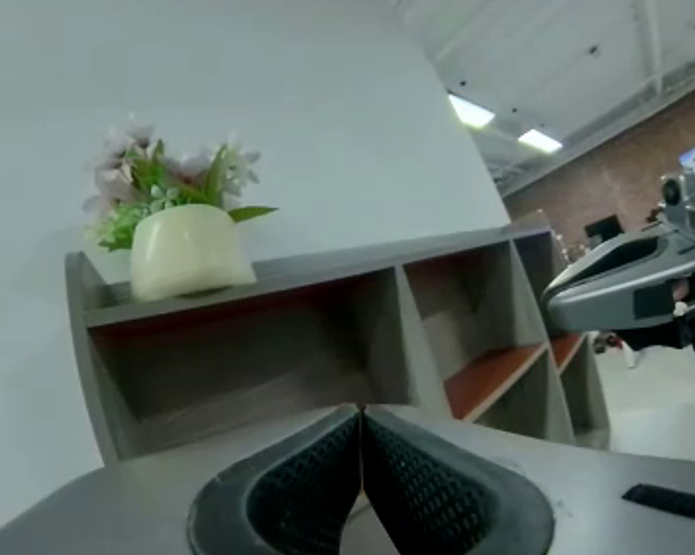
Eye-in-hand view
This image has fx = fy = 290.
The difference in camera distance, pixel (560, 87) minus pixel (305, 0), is sixty-seven inches.
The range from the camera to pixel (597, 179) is one hundred thirty-three inches.
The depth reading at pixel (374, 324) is fifteen inches.
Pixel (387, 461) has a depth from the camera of four inches.
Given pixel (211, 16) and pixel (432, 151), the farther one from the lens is pixel (432, 151).
